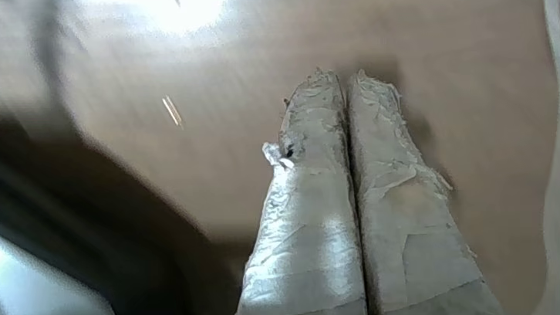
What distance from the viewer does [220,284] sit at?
2.168 feet

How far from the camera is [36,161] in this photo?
1.908 feet

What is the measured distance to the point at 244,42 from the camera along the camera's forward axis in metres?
0.55

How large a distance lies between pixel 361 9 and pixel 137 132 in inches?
11.35

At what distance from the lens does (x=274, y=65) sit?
0.55m

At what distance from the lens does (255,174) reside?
1.962ft

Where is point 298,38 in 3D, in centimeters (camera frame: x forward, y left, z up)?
(54.6, -2.1, 13.3)

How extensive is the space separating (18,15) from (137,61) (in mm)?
132

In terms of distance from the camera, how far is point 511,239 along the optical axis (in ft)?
2.12

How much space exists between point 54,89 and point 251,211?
0.27m

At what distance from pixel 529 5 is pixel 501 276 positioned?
0.35m

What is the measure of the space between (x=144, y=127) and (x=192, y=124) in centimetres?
5.4

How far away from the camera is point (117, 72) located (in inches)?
21.75

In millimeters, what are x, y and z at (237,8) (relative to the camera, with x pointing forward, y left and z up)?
(535, 46, 164)

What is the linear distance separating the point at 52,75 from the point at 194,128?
6.52 inches

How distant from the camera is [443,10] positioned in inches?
21.28

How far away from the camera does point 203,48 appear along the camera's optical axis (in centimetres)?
54.7

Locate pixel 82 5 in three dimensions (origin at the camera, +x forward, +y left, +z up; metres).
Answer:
(0.530, 0.212, 0.163)
